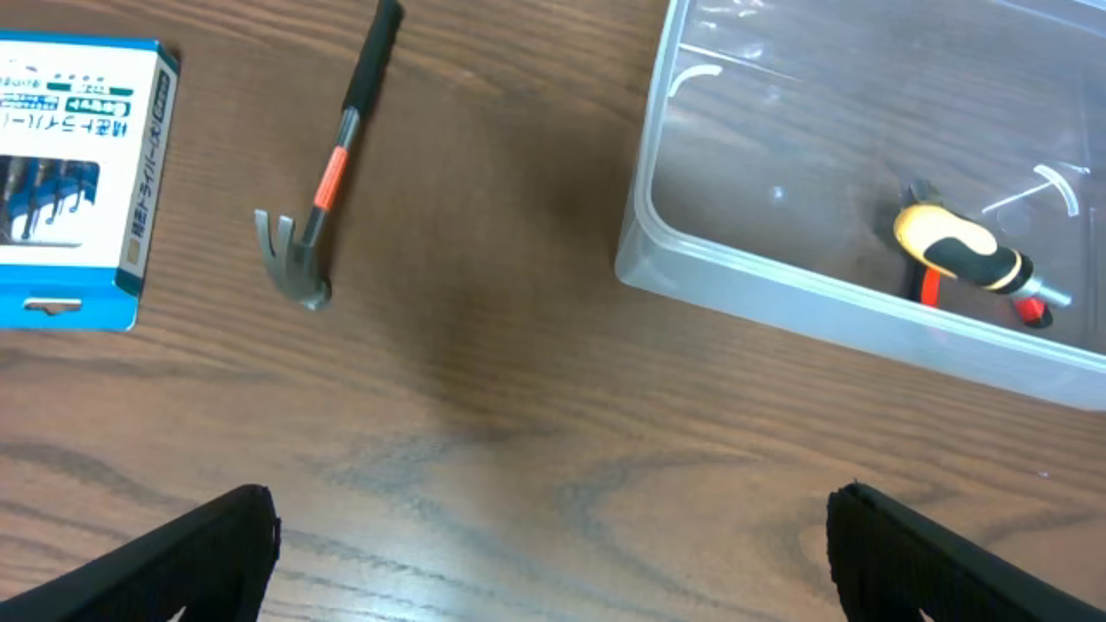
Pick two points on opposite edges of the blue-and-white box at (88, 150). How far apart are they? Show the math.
Real size ≈ 15.0 cm
Opposite edges: (88, 37), (88, 329)
Size in the image = 329 - 37 = 292 px
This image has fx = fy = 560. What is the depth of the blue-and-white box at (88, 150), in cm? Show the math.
Depth = focal length × real size / size in the image = 560 × 15.0 / 292 = 28.8 cm
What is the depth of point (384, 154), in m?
0.312
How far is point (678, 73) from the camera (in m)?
0.344
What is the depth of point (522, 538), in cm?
27.5
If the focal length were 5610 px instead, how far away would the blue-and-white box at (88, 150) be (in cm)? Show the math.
Depth = focal length × real size / size in the image = 5610 × 15.0 / 292 = 288.2 cm
